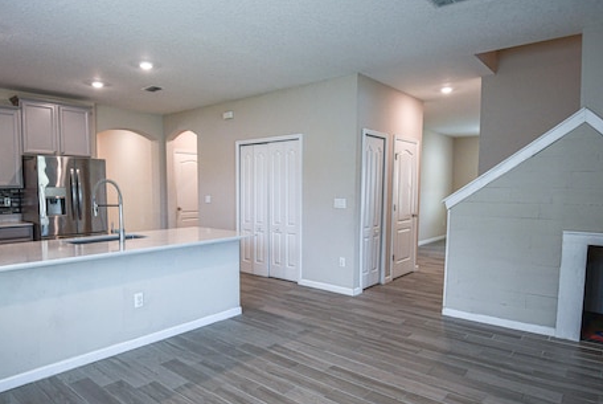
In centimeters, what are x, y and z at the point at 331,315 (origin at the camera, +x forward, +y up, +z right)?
(424, -122, 31)

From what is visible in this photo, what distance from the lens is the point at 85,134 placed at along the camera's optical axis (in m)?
5.63

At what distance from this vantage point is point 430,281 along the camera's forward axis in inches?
234

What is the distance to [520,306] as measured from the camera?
402cm

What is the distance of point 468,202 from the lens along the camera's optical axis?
4324 mm

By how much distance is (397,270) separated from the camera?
20.1 feet

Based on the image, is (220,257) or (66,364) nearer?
(66,364)

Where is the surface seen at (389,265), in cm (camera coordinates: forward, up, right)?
(585, -93, 125)

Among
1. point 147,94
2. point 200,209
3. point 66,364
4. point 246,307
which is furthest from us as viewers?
point 200,209

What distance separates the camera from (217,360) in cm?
304

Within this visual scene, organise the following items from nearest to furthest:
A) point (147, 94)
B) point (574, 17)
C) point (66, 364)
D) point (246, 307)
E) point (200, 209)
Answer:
point (66, 364)
point (574, 17)
point (246, 307)
point (147, 94)
point (200, 209)

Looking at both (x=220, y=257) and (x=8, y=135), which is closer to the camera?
(x=220, y=257)

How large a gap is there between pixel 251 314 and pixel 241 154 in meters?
2.80

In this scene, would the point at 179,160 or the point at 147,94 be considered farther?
the point at 179,160

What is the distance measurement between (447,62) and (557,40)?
1187 mm

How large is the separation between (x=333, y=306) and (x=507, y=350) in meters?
1.75

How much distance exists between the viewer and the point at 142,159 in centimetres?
773

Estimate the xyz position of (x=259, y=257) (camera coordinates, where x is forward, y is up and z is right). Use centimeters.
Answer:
(607, -86, -66)

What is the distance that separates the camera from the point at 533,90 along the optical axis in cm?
487

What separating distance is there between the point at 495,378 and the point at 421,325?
1.11 meters

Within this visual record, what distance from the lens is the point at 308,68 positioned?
15.4 feet

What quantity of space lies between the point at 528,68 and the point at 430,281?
297 centimetres

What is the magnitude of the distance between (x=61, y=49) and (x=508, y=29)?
4149 mm
